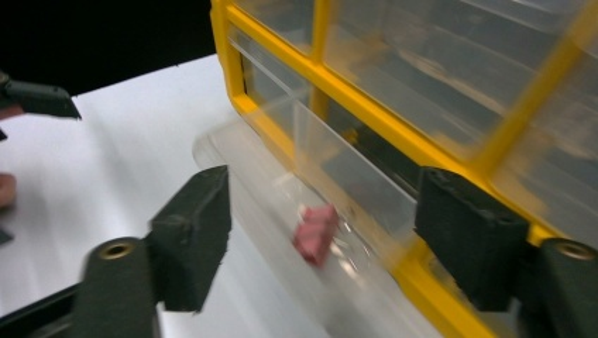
The pink clip at x=315, y=234 lies at roughly 21 cm from the camera.
Seen from the camera, the drawer at x=337, y=175 lies at a depth of 21 cm.
The distance of point x=340, y=230 from the drawer at x=337, y=175 is about 6 cm.
The picture puts point x=74, y=209 at a depth of 27 cm.
Taking depth into account, point x=361, y=134 and the pink clip at x=315, y=234 are 8 cm apart.
The depth of point x=389, y=64 minus the depth of point x=535, y=175 comes out to 4 cm.
The range offset of point x=340, y=230 beyond point x=361, y=134 is 4 cm.
The 3D distance between point x=271, y=255 and point x=535, y=175 comes to 12 cm.
